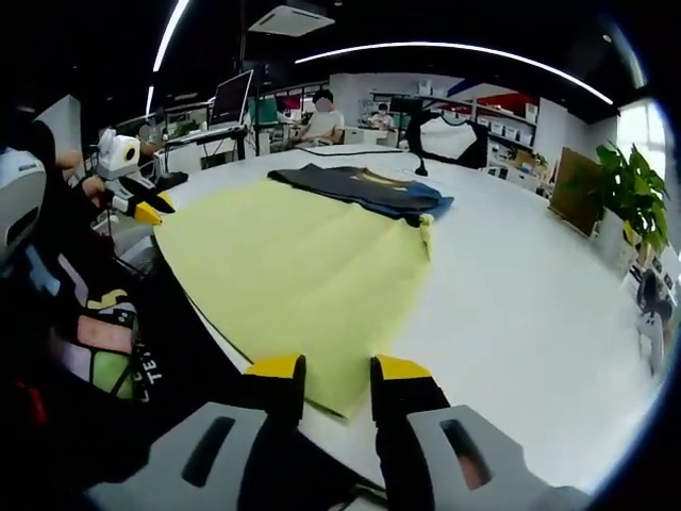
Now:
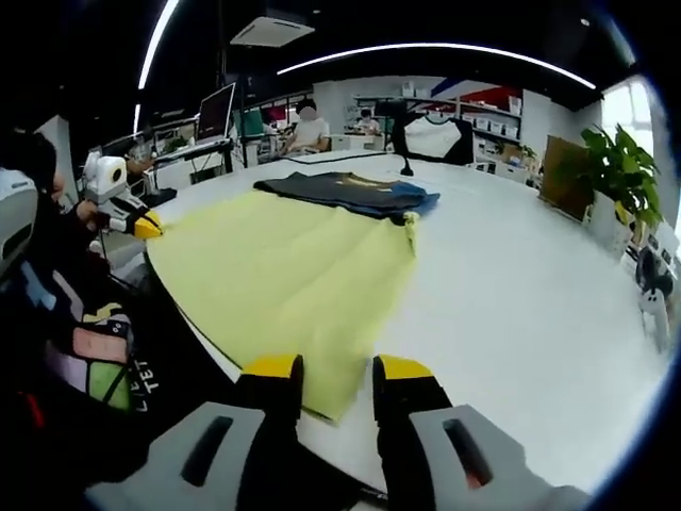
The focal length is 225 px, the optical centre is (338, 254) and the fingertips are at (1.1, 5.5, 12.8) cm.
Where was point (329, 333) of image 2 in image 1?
[343, 332]
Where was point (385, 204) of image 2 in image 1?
[401, 204]
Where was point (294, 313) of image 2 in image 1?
[307, 309]
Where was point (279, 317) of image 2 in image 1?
[291, 312]
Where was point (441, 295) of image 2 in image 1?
[452, 301]
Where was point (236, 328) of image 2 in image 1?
[248, 321]
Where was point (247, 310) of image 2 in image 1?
[259, 303]
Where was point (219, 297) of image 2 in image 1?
[231, 288]
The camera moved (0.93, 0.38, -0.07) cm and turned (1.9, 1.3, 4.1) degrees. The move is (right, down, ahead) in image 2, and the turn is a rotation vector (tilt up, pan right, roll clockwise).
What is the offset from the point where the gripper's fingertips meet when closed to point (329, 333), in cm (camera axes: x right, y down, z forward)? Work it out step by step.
In image 1: (343, 332)
Lens distortion: small
Without the rotation = (343, 332) rotated by (-1.9, -1.3, -4.1) degrees = (344, 340)
Shift in x = 344 - 329 = 15 px
Pixels from centre = 344 - 338 = 6 px
Depth = (focal length × move right - pixels from centre × move ahead) / shift = (225 × 0.93 - 6 × (-0.07)) / 15 = (209.25 - (-0.42)) / 15 = 209.67 / 15 = 14.0 cm
Right of the camera ≈ -0.6 cm
Down from the camera ≈ 5.1 cm
Offset = (right, down, depth) - fingertips = (-0.6, 5.1, 14.0) - (1.1, 5.5, 12.8) = (-1.7, -0.4, 1.2) cm
Would closing now pinch that exact spot? maybe
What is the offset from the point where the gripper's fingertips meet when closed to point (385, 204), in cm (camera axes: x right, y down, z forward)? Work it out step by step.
In image 1: (401, 204)
Lens distortion: small
Without the rotation = (401, 204) rotated by (-1.9, -1.3, -4.1) degrees = (392, 208)
Shift in x = 392 - 385 = 7 px, too small to triangulate
Depth by eye ≈ 31.8 cm
Right of the camera ≈ 6.9 cm
Down from the camera ≈ -7.3 cm
Offset = (right, down, depth) - fingertips = (6.9, -7.3, 31.8) - (1.1, 5.5, 12.8) = (5.8, -12.8, 19.0) cm
Would closing now pinch that exact spot? no
